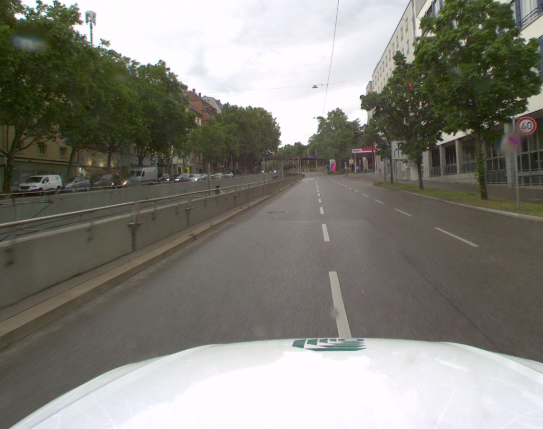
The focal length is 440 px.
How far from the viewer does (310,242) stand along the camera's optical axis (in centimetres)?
960

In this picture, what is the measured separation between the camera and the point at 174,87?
67942mm

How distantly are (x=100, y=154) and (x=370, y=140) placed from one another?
45136mm

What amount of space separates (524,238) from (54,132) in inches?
1956

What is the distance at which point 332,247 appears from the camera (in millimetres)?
9029

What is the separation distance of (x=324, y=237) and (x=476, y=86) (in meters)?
10.3

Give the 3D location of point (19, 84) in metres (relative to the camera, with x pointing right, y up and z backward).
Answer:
(-20.22, 10.54, -37.51)

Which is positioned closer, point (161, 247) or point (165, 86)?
point (161, 247)

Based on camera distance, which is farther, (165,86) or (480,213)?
(165,86)

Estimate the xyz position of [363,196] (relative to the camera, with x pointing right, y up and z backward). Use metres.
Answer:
(5.68, 1.09, -26.21)

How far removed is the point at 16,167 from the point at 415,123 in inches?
1770

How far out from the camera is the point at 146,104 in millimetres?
61078

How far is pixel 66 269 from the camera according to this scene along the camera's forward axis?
251 inches

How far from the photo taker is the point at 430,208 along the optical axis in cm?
1708

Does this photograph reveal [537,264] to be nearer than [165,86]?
Yes

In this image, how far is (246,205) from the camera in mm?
19728

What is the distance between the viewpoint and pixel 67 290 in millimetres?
5840

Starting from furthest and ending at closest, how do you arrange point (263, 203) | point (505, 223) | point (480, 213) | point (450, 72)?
point (263, 203)
point (450, 72)
point (480, 213)
point (505, 223)

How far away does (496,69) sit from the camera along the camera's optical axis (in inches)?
621

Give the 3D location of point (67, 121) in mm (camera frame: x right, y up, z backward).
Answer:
(-19346, 9021, -44267)

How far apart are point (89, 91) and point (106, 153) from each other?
1865cm

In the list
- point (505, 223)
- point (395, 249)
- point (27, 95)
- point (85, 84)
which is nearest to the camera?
point (395, 249)

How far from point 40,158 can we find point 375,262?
57324mm
